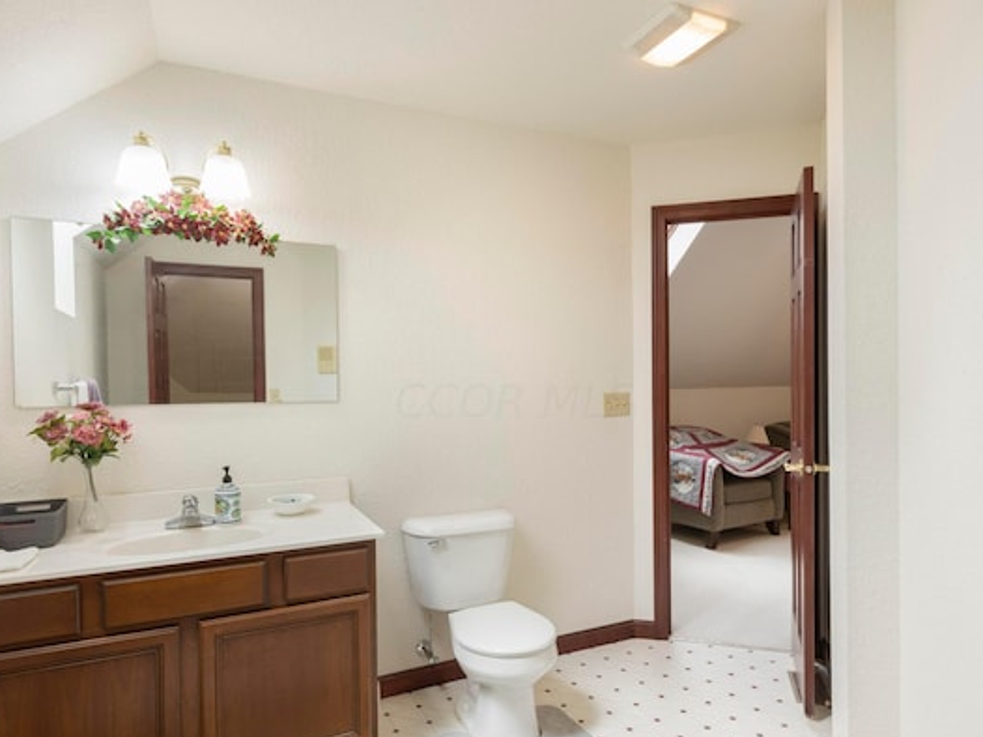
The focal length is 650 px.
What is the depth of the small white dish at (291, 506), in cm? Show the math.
Endpoints: (268, 503), (315, 501)
Real size ≈ 17.0 cm
Apparent size = √((315 − 268)² + (503 − 501)²) = 47 px
Depth = focal length × real size ÷ apparent size = 650 × 17.0 ÷ 47 = 235.1 cm
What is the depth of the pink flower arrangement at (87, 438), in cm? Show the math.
Endpoints: (38, 440), (129, 422)
Real size ≈ 29.3 cm
Apparent size = √((129 − 38)² + (440 − 422)²) = 93 px
Depth = focal length × real size ÷ apparent size = 650 × 29.3 ÷ 93 = 204.8 cm
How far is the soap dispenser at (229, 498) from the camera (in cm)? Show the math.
Endpoints: (227, 465), (227, 524)
Real size ≈ 20.4 cm
Apparent size = 524 − 465 = 59 px
Depth = focal length × real size ÷ apparent size = 650 × 20.4 ÷ 59 = 224.7 cm
